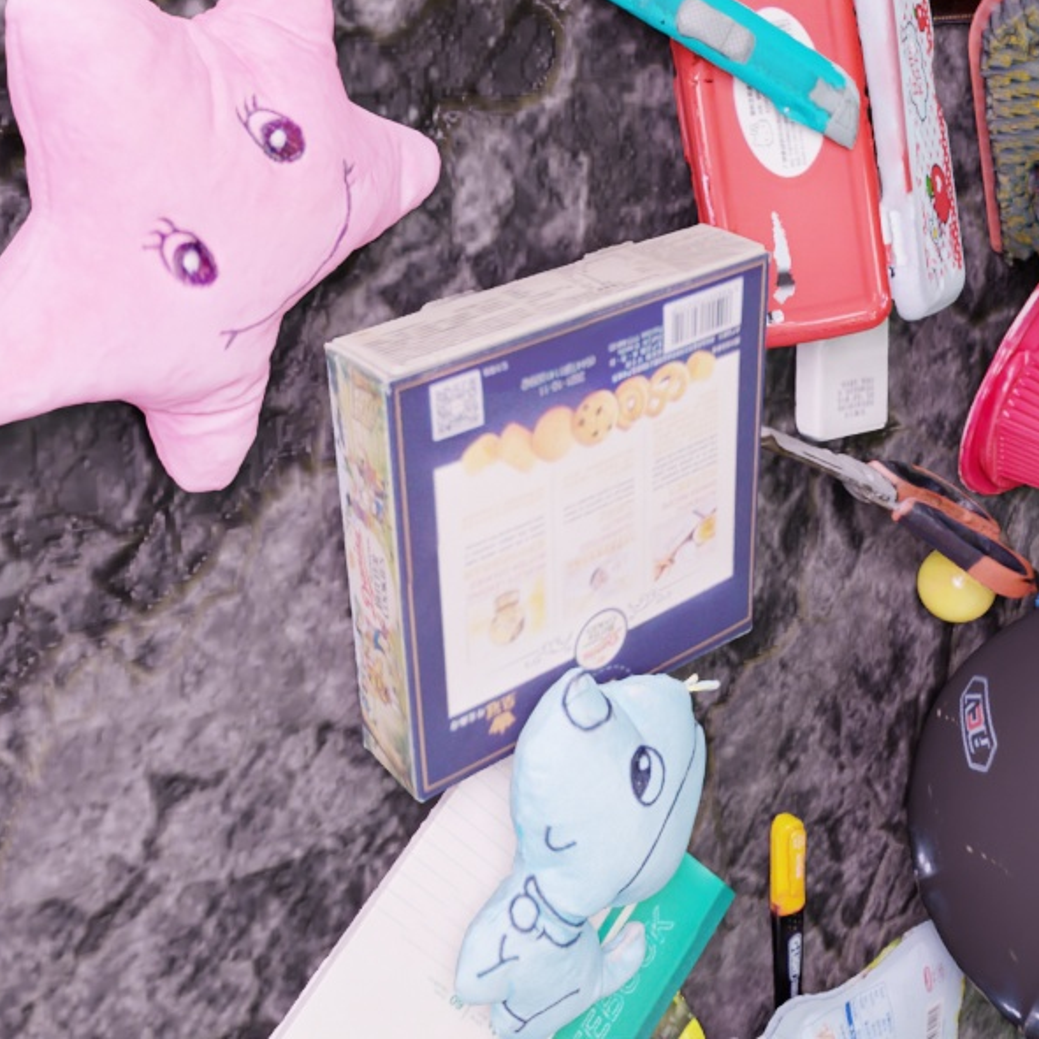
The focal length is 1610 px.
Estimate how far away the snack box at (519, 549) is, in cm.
62.8
